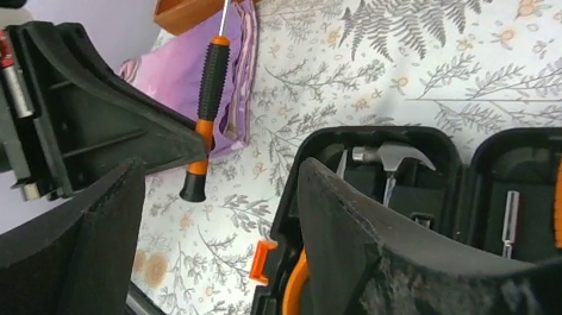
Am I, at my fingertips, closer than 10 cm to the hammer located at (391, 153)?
no
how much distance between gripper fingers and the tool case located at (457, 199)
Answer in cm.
23
